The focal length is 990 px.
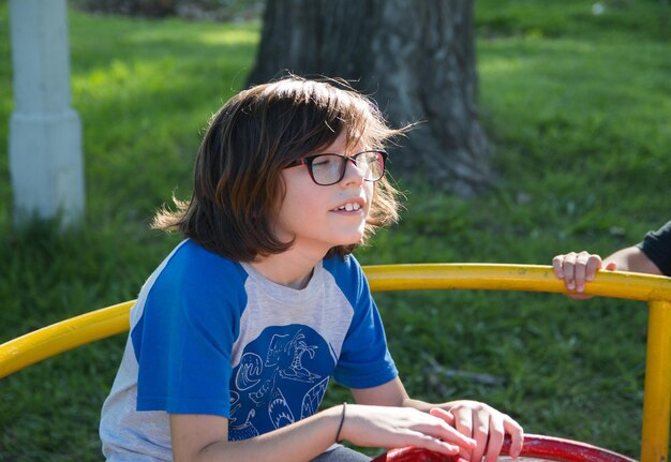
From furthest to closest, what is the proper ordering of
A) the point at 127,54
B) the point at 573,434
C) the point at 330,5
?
1. the point at 127,54
2. the point at 330,5
3. the point at 573,434

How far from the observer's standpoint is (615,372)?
11.2 feet

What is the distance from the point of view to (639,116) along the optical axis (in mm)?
5750

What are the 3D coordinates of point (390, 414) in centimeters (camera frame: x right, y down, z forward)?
(9, 30, 161)

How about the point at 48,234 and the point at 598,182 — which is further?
the point at 598,182

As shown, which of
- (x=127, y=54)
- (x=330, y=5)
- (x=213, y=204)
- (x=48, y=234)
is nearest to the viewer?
(x=213, y=204)

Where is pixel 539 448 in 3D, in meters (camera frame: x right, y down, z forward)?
(0.35, 0.37, 1.70)

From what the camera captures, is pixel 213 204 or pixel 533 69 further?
pixel 533 69

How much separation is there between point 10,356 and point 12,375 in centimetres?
155

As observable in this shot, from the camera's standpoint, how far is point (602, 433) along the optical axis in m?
3.05

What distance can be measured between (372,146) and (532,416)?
1.57 m

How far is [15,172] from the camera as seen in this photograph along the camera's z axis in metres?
3.94

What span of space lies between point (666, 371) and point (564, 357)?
1.50 m

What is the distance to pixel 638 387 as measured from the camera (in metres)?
3.29

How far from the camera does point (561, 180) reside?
15.7 ft

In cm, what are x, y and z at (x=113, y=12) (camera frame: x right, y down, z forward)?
(-249, -245, 1109)

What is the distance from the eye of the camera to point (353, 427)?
1588 mm

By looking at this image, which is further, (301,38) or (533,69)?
(533,69)

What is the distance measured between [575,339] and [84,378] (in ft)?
5.61

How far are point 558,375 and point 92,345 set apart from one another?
159 centimetres

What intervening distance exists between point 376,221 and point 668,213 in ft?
9.79

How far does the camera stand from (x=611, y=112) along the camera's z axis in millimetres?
5793

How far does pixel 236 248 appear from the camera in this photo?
174 centimetres
